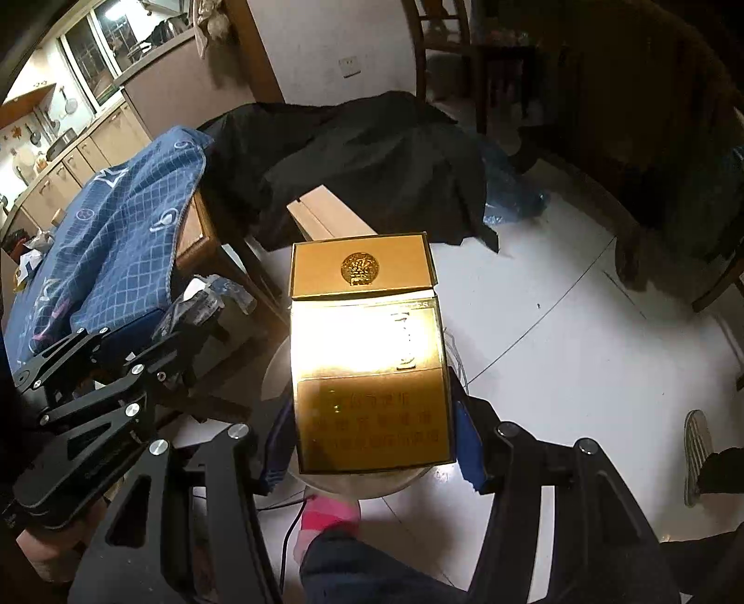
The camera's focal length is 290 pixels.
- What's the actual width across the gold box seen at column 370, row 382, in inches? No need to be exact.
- roughly 2 inches
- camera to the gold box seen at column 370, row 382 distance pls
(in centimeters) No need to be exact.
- roughly 9 centimeters
